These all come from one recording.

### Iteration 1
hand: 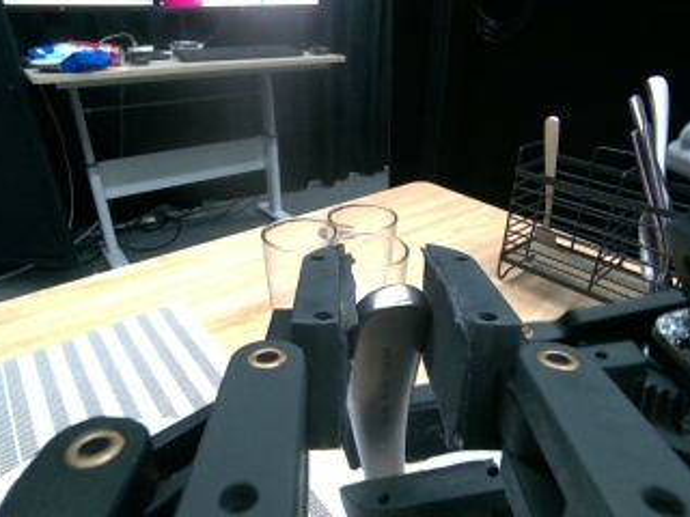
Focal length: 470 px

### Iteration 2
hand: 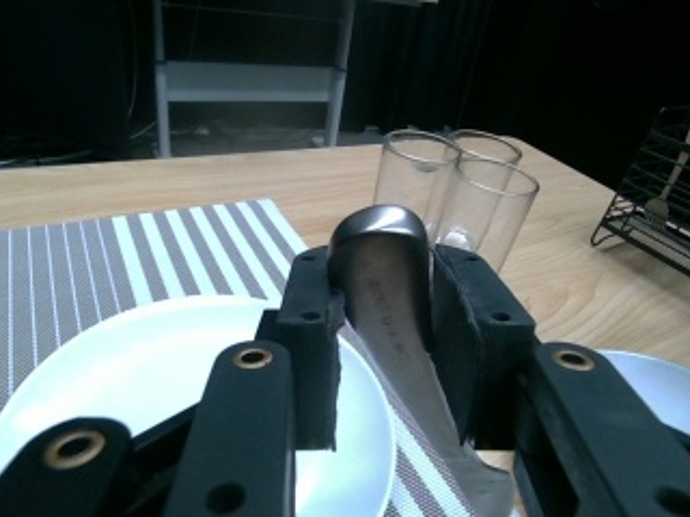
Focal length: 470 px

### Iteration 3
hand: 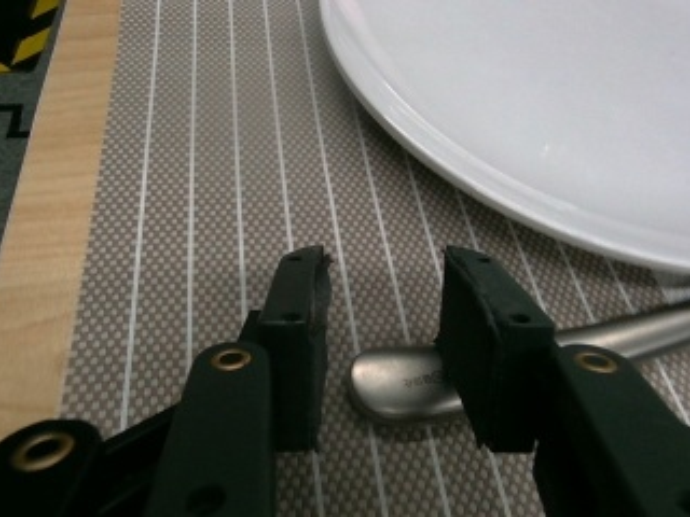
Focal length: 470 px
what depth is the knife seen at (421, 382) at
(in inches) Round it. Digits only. 4
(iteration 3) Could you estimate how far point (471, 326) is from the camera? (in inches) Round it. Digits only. 3
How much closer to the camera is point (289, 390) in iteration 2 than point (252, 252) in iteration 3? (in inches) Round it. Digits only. 2
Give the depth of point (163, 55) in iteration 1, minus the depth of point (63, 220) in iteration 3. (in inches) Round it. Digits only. 56
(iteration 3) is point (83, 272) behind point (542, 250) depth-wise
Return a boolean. false
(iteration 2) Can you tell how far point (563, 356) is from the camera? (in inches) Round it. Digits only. 3
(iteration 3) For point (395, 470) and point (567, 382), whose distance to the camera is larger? point (395, 470)
